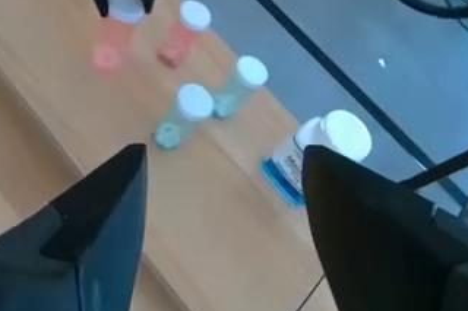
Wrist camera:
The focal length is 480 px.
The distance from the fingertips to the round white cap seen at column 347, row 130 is 25.7 centimetres.
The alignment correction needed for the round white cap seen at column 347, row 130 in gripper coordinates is 11.0 centimetres to the right and 9.2 centimetres down.
